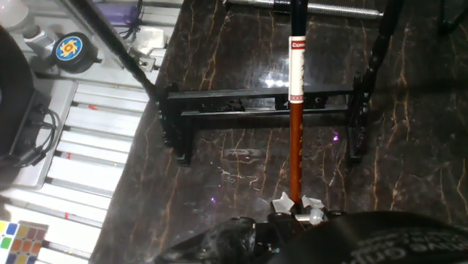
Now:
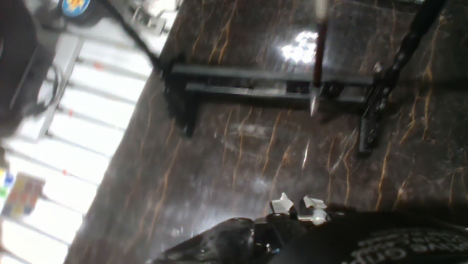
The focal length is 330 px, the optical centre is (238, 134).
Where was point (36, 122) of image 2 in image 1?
[35, 168]
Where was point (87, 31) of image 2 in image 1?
[80, 76]
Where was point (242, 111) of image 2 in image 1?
[235, 133]
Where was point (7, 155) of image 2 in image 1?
[7, 206]
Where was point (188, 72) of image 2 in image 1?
[182, 101]
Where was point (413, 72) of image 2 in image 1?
[389, 80]
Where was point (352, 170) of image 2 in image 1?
[346, 177]
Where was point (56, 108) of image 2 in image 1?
[54, 153]
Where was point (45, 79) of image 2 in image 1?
[43, 124]
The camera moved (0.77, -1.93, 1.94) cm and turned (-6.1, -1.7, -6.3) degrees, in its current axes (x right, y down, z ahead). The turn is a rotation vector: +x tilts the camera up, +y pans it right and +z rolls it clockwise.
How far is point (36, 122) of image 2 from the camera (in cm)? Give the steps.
In image 1: (35, 168)
Lens distortion: small
With the camera's turn undone = (35, 168) rotated by (6.1, 1.7, 6.3) degrees = (48, 111)
Disparity in x = 48 - 36 = 12 px
Pixels from centre = 48 - 238 = -190 px
Depth = (focal length * move right - pixels from centre * move ahead) / disparity = (330 * 0.77 - (-190) * 1.94) / 12 = (254.1 - (-368.6)) / 12 = 622.7 / 12 = 51.9 cm
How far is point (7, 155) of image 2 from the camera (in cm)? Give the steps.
In image 1: (7, 206)
Lens distortion: small
With the camera's turn undone = (7, 206) rotated by (6.1, 1.7, 6.3) degrees = (20, 145)
Disparity in x = 20 - 7 = 13 px
Pixels from centre = 20 - 238 = -218 px
Depth = (focal length * move right - pixels from centre * move ahead) / disparity = (330 * 0.77 - (-218) * 1.94) / 13 = (254.1 - (-422.92)) / 13 = 677.02 / 13 = 52.1 cm
